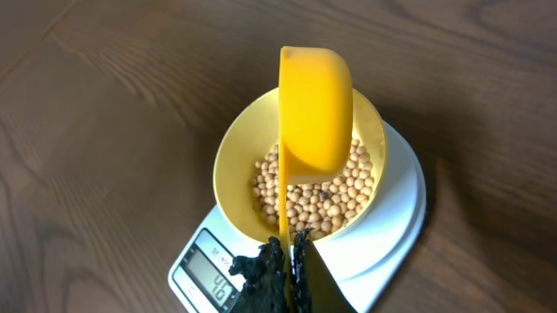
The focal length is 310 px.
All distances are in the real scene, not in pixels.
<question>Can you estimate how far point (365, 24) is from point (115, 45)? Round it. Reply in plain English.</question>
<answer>About 44 cm apart.</answer>
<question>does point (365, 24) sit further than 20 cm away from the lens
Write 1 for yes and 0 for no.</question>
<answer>1</answer>
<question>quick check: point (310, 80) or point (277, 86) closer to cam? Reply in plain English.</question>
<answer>Pretty sure it's point (310, 80).</answer>
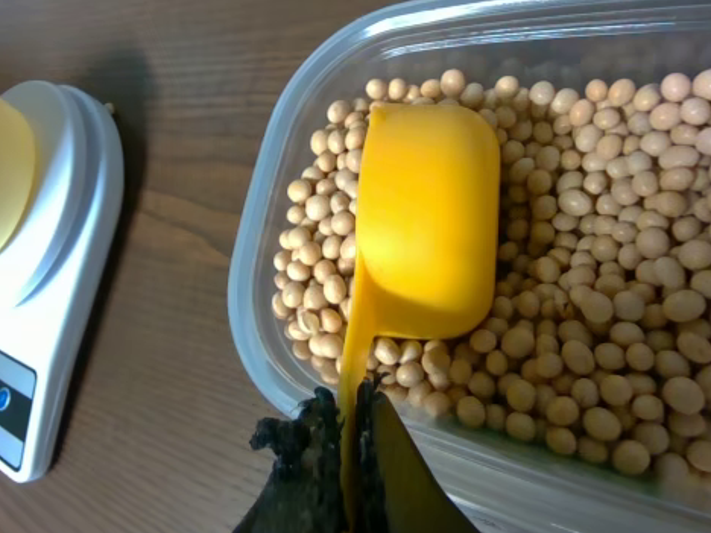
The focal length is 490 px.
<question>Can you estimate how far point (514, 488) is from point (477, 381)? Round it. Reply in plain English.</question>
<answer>About 3 cm apart.</answer>
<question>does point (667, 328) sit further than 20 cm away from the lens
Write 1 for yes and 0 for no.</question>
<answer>0</answer>
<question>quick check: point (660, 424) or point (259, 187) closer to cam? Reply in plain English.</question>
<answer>Pretty sure it's point (660, 424).</answer>
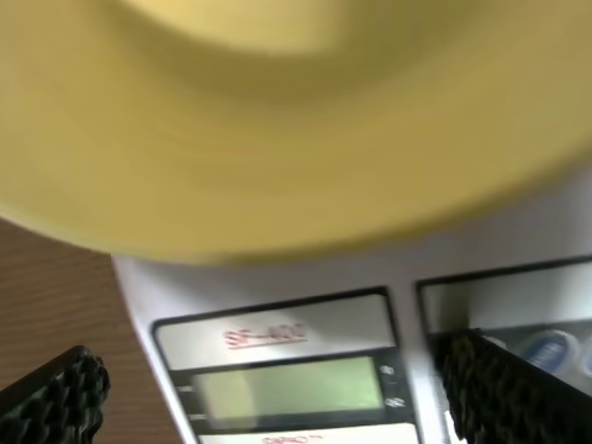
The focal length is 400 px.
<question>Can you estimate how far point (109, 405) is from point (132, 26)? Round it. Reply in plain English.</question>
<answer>About 14 cm apart.</answer>
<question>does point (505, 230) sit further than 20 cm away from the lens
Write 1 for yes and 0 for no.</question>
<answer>0</answer>
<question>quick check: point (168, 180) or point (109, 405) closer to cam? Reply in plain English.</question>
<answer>Pretty sure it's point (168, 180).</answer>
